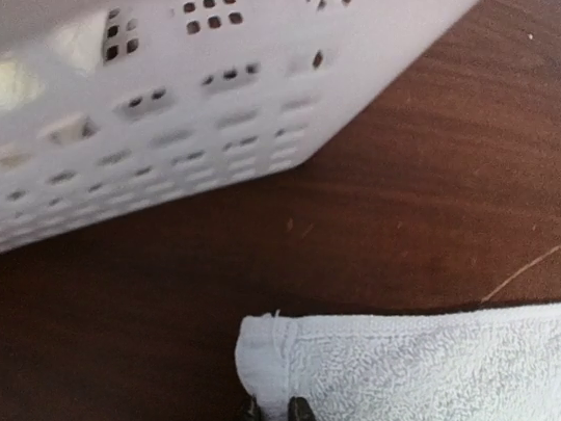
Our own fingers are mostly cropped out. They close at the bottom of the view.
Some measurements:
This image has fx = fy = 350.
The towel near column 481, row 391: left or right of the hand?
Right.
